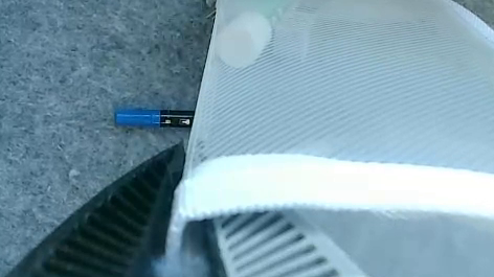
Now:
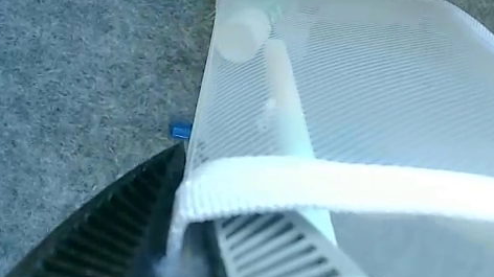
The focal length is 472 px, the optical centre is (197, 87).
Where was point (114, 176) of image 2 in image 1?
[67, 173]
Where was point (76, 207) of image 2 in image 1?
[35, 210]
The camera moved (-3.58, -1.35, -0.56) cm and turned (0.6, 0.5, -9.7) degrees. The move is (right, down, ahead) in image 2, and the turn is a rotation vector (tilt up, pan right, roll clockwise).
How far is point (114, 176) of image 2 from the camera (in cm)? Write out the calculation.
In image 1: (67, 173)
Lens distortion: small
With the camera's turn undone = (67, 173) rotated by (-0.6, -0.5, 9.7) degrees = (49, 155)
Disparity in x = 49 − 114 = -65 px
Pixels from centre = 49 − 197 = -148 px
Depth = (focal length × move right − pixels from centre × move ahead) ÷ disparity = (472 × (-3.58) − (-148) × (-0.56)) ÷ (-65) = (-1689.76 − 82.88) ÷ (-65) = -1772.64 ÷ (-65) = 27.3 cm
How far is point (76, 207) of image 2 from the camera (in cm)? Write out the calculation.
In image 1: (35, 210)
Lens distortion: small
With the camera's turn undone = (35, 210) rotated by (-0.6, -0.5, 9.7) degrees = (11, 186)
Disparity in x = 11 − 76 = -65 px
Pixels from centre = 11 − 197 = -186 px
Depth = (focal length × move right − pixels from centre × move ahead) ÷ disparity = (472 × (-3.58) − (-186) × (-0.56)) ÷ (-65) = (-1689.76 − 104.16) ÷ (-65) = -1793.92 ÷ (-65) = 27.6 cm
